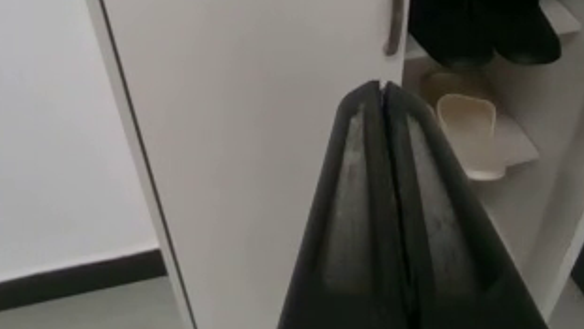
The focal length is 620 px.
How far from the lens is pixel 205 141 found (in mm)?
551

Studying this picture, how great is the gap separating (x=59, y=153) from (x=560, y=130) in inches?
26.93

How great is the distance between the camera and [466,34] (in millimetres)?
639

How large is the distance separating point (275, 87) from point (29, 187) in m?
0.549

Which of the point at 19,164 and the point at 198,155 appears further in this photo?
the point at 19,164

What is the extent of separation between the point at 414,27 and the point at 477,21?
0.240 ft

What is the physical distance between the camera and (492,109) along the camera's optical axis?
0.842m

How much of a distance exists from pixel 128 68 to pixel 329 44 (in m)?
0.164

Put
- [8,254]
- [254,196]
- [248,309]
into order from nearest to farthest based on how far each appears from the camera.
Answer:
[254,196]
[248,309]
[8,254]

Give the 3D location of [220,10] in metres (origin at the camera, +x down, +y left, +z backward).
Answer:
(-0.117, 0.053, -0.467)

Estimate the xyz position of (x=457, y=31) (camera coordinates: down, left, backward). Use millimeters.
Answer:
(-142, -177, -641)

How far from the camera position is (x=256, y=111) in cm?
54.7

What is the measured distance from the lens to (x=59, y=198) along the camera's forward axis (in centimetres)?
95.6

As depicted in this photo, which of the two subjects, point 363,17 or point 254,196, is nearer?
point 363,17

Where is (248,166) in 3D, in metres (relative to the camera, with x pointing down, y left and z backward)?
(0.001, 0.040, -0.591)

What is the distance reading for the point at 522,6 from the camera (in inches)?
26.49

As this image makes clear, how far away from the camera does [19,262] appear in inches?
40.61

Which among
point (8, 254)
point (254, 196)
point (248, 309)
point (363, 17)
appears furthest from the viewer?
point (8, 254)

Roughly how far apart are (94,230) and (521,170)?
671 mm

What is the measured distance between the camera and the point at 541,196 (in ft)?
2.736

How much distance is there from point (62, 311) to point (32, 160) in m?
0.315

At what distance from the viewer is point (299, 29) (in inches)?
19.59

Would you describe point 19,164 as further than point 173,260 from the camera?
Yes
